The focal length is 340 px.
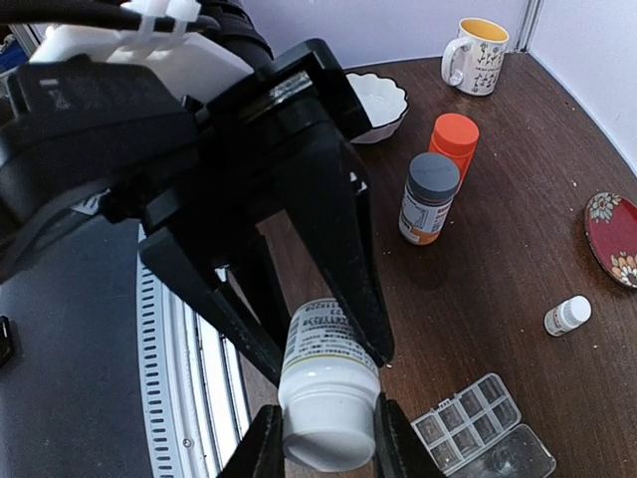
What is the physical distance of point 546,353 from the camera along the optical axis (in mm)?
315

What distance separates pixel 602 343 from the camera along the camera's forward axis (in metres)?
0.308

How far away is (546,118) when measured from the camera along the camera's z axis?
497 mm

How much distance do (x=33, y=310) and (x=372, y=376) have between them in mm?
559

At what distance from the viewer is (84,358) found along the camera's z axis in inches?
13.74

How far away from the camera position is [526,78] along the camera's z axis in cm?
55.6

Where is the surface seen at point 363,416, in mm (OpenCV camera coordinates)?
(11, 50, 84)

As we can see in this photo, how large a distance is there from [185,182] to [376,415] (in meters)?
0.095

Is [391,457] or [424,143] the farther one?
[424,143]

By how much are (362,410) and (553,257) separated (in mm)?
408

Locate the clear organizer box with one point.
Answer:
[460, 418]

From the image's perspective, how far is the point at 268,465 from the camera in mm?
68

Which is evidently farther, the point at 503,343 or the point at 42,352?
the point at 42,352

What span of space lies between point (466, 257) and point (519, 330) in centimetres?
10.9

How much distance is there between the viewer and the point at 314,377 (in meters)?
0.093

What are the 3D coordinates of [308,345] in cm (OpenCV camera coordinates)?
(-0.5, 3.5, 10.5)

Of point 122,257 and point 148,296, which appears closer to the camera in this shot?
point 148,296

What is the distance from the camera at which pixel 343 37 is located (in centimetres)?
57.7
